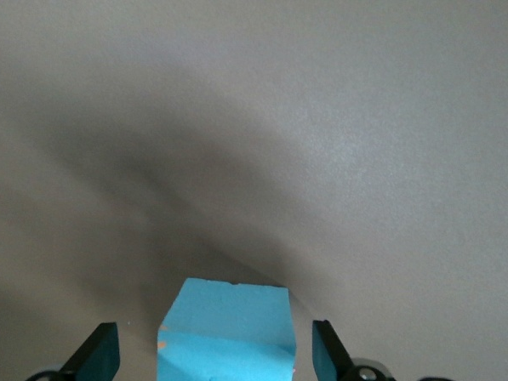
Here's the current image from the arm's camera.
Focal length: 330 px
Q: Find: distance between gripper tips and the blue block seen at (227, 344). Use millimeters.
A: About 27 mm from the blue block seen at (227, 344).
